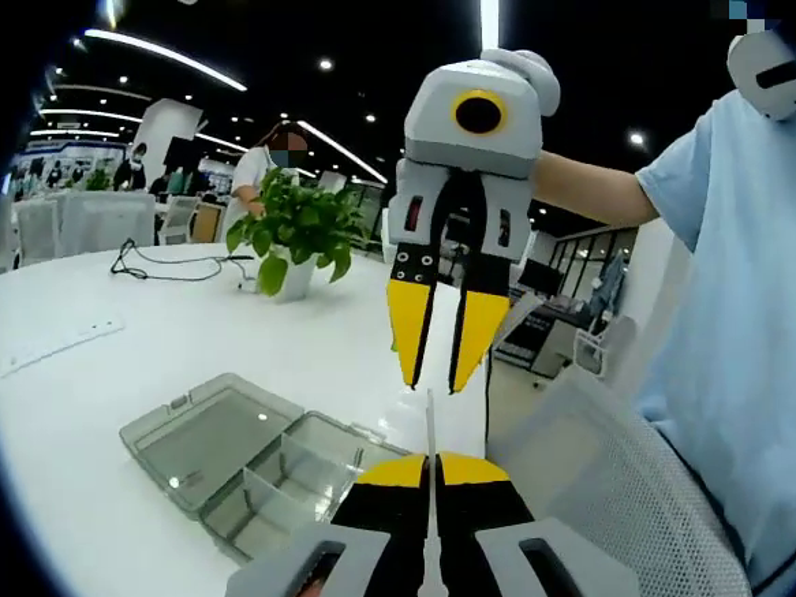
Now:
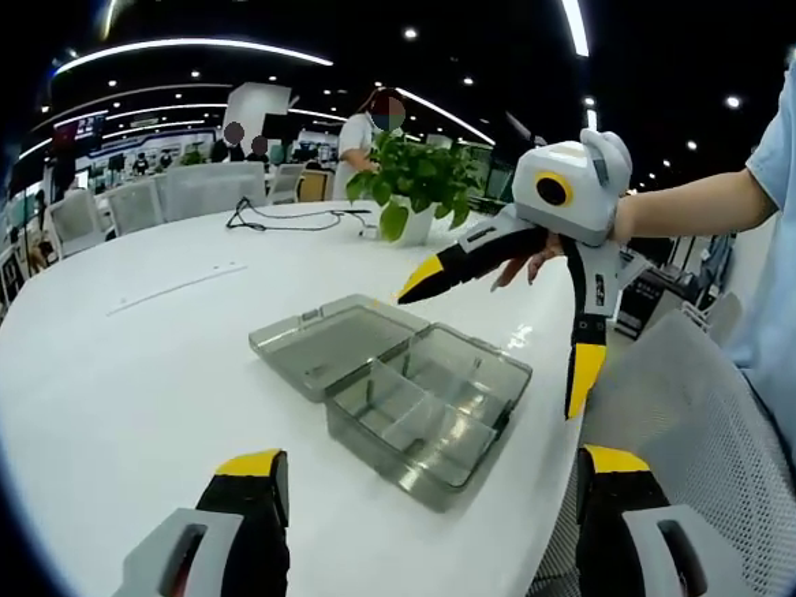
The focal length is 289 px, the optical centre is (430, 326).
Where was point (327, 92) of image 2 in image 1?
[234, 119]
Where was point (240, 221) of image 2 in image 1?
[123, 267]
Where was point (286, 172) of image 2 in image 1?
[181, 205]
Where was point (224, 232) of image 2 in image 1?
[108, 279]
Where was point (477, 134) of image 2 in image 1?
[371, 172]
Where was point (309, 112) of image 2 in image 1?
[214, 139]
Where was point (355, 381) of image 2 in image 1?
[230, 493]
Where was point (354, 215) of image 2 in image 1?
[236, 262]
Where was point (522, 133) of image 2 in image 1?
hidden
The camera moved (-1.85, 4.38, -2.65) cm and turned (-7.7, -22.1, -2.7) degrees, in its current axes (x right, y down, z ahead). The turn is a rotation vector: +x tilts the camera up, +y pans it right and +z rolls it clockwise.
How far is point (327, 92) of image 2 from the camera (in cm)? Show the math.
Same point in image 1: (234, 119)
Lens distortion: too large to triangulate
Estimated depth ≈ 370.7 cm
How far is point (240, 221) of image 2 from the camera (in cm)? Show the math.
Same point in image 1: (123, 267)
Lens distortion: too large to triangulate
Estimated depth ≈ 68.0 cm
